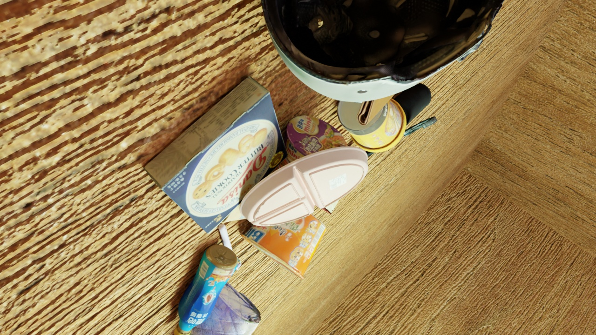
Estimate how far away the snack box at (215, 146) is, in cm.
60.5
